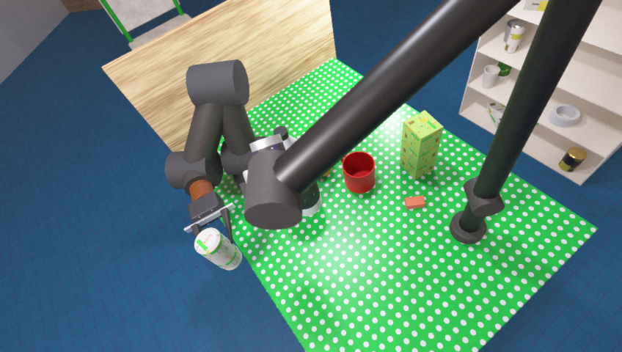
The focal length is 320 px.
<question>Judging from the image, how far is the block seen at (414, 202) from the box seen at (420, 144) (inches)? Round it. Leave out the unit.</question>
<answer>7</answer>
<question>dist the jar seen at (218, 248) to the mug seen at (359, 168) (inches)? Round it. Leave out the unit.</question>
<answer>19</answer>
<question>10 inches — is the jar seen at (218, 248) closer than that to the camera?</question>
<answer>no</answer>
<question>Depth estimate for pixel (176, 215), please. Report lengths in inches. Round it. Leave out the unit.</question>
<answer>72</answer>
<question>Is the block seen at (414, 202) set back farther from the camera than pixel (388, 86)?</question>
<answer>yes</answer>
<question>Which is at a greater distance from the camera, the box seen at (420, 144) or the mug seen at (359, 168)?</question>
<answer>mug</answer>
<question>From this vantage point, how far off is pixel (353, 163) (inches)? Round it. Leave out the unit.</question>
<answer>37</answer>
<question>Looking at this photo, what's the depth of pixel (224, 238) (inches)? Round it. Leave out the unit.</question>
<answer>28</answer>
